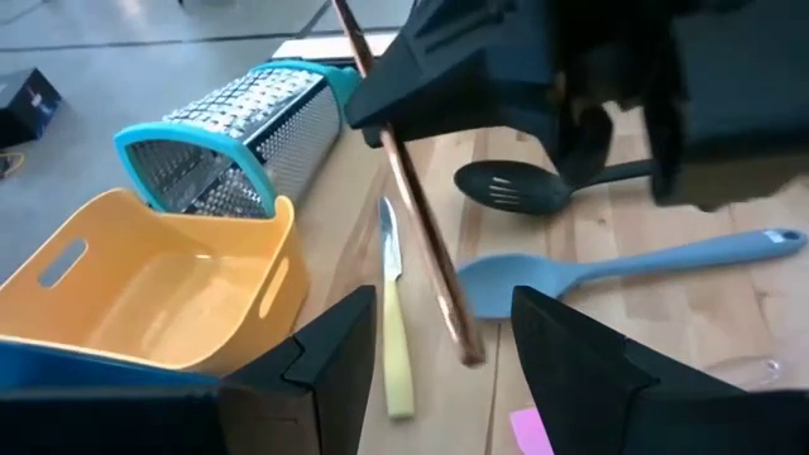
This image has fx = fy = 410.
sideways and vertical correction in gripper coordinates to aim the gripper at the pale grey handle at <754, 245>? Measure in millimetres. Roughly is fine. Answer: To center the pale grey handle at <754, 245> on the tool axis, the gripper moves 248 mm to the right and 58 mm down.
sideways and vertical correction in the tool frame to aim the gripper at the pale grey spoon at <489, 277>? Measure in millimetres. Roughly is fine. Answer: The sideways and vertical offset from the gripper's axis to the pale grey spoon at <489, 277> is 52 mm to the right and 85 mm down.
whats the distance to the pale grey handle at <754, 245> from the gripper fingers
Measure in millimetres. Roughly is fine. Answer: The pale grey handle at <754, 245> sits 316 mm from the gripper's fingertips.
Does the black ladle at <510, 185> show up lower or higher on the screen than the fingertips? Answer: The black ladle at <510, 185> is higher in the picture.
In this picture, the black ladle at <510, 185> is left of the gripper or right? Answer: Horizontally, the black ladle at <510, 185> is offset from the gripper to the right.
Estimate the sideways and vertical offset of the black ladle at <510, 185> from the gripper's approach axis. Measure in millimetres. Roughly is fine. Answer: Aligning the claw with the black ladle at <510, 185> in the tool frame takes 80 mm to the right and 30 mm down.
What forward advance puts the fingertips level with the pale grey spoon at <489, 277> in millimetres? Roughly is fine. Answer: Only counting the approach direction, the pale grey spoon at <489, 277> is forward of the fingertip plane by 187 mm.
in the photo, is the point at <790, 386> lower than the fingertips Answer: Yes.
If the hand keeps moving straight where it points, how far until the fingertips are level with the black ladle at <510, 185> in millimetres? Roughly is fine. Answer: The fingertips would draw level with the black ladle at <510, 185> after a forward move of 261 mm.
